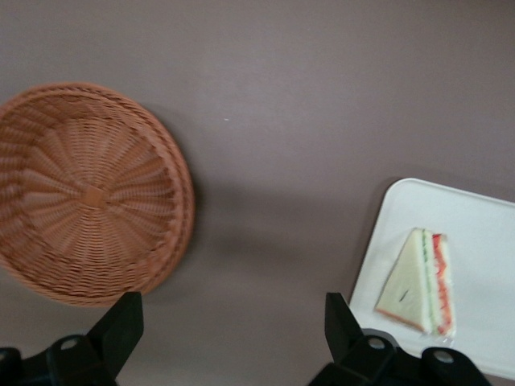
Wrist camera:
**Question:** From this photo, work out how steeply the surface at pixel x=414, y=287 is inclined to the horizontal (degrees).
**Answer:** 85 deg

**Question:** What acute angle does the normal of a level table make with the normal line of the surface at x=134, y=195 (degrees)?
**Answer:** 1 deg

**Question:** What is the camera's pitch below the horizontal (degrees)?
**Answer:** 80 deg

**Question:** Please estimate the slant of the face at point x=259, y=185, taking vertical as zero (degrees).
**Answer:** 90 deg

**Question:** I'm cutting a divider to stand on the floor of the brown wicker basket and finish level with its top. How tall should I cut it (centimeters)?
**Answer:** 4.4 centimeters

